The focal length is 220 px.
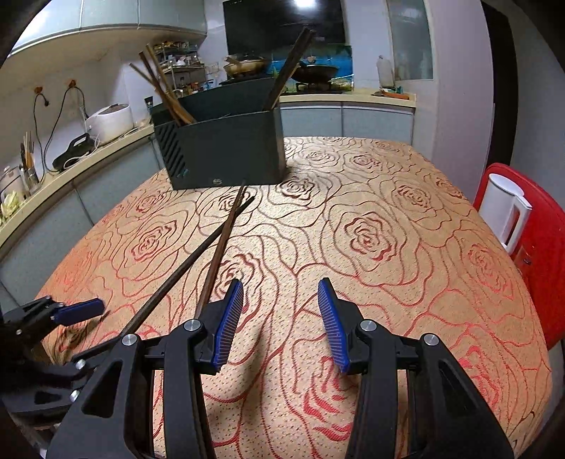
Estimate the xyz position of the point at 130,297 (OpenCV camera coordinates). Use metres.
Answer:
(-0.150, 0.066, 0.173)

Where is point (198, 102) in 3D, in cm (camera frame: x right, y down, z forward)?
(-13.6, -21.4, 29.5)

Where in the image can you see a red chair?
[540, 254]

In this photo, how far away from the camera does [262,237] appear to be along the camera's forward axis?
0.755 ft

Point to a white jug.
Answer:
[505,208]

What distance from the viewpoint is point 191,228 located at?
0.850ft

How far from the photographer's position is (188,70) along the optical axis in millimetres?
1184

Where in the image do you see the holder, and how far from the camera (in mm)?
(222, 148), 304 mm

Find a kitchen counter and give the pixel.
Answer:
(71, 170)

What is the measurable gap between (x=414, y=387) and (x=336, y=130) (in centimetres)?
115.2

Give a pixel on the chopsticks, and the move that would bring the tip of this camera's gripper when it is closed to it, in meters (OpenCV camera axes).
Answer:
[219, 247], offset (-0.064, -0.020, 0.090)

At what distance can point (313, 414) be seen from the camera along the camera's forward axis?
0.092 meters

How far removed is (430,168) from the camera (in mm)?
346

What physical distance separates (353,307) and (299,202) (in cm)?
20.1

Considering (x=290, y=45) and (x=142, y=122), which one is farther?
(x=290, y=45)

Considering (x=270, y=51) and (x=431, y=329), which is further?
(x=270, y=51)

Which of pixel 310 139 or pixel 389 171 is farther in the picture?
pixel 310 139

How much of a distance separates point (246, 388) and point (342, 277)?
115 millimetres

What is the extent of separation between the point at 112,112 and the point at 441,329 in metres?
1.379

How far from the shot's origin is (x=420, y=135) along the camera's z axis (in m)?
0.806

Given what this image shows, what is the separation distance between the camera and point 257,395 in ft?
0.347

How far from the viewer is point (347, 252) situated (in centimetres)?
19.9
